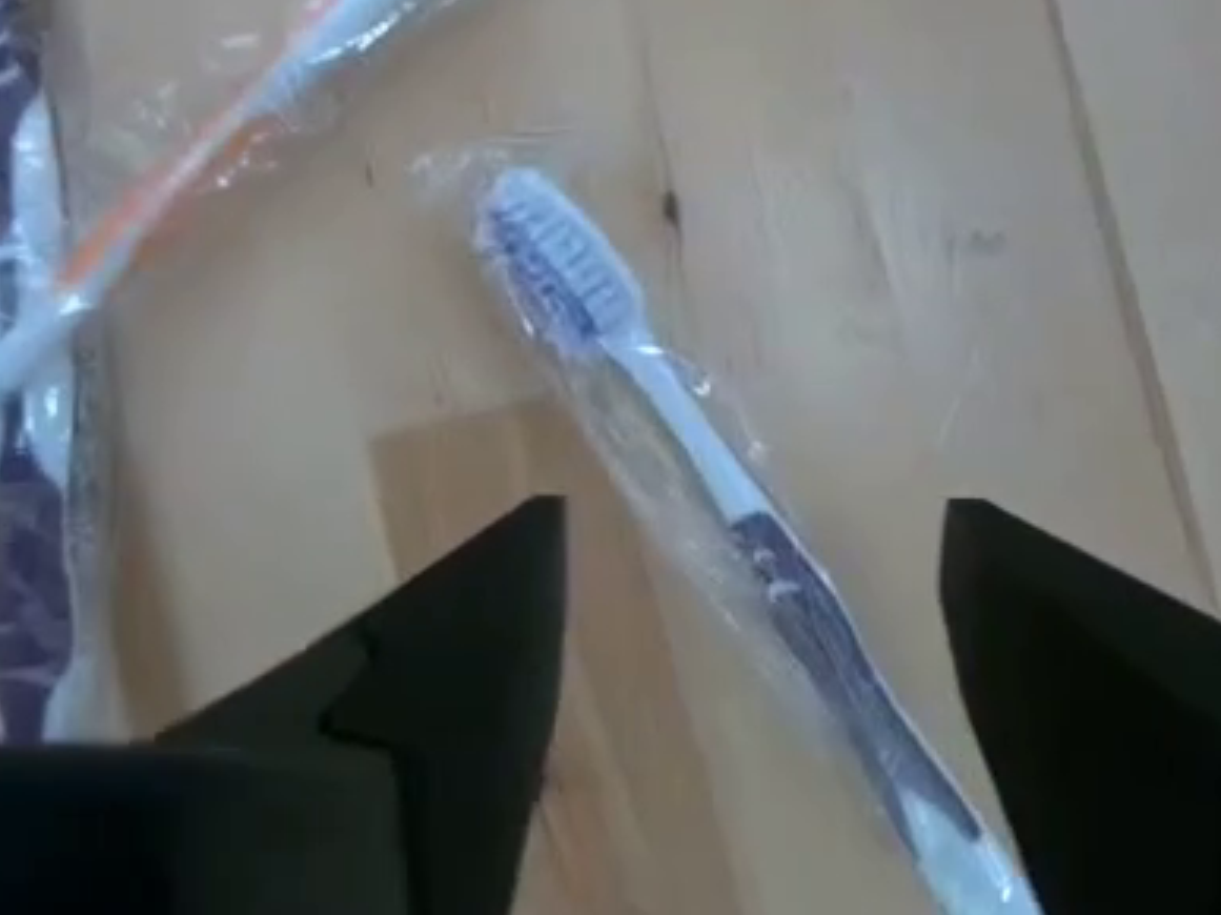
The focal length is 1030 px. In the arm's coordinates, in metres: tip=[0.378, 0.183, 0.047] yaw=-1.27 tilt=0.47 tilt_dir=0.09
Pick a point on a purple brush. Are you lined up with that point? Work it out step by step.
Purple brush: pixel (29, 550)
Where the gripper would land: (689, 515)
Error right in the picture ~ -0.096 m
Error up in the picture ~ -0.005 m
Picture right, in the arm's axes = (cos(yaw), sin(yaw)) = (cos(-1.27), sin(-1.27)) = (0.296, -0.955)
Picture up, in the arm's axes = (-sin(yaw), cos(yaw)) = (0.955, 0.296)
Move = error right * picture right + error up * picture up = -0.096 * (0.296, -0.955) + (-0.005) * (0.955, 0.296) = (-0.033, 0.090) m
Target = tip + move = (0.378, 0.183) + (-0.033, 0.090) = (0.345, 0.273) m
Length of the move = sqrt((-0.033)**2 + 0.090**2) = 0.096 m
Lined up (within 0.02 m)? 0.096 >= 0.02, so no
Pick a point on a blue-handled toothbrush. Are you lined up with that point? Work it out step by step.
Blue-handled toothbrush: pixel (809, 610)
Where the gripper would land: (689, 515)
Error right in the picture ~ 0.019 m
Error up in the picture ~ -0.015 m
Picture right, in the arm's axes = (cos(yaw), sin(yaw)) = (cos(-1.27), sin(-1.27)) = (0.296, -0.955)
Picture up, in the arm's axes = (-sin(yaw), cos(yaw)) = (0.955, 0.296)
Move = error right * picture right + error up * picture up = 0.019 * (0.296, -0.955) + (-0.015) * (0.955, 0.296) = (-0.009, -0.023) m
Target = tip + move = (0.378, 0.183) + (-0.009, -0.023) = (0.369, 0.160) m
Length of the move = sqrt((-0.009)**2 + (-0.023)**2) = 0.025 m
Lined up (within 0.02 m)? 0.025 >= 0.02, so no
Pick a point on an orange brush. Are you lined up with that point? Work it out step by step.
Orange brush: pixel (332, 11)
Where the gripper would land: (689, 515)
Error right in the picture ~ -0.057 m
Error up in the picture ~ 0.079 m
Picture right, in the arm's axes = (cos(yaw), sin(yaw)) = (cos(-1.27), sin(-1.27)) = (0.296, -0.955)
Picture up, in the arm's axes = (-sin(yaw), cos(yaw)) = (0.955, 0.296)
Move = error right * picture right + error up * picture up = -0.057 * (0.296, -0.955) + 0.079 * (0.955, 0.296) = (0.059, 0.078) m
Target = tip + move = (0.378, 0.183) + (0.059, 0.078) = (0.437, 0.261) m
Length of the move = sqrt(0.059**2 + 0.078**2) = 0.098 m
Lined up (within 0.02 m)? 0.098 >= 0.02, so no
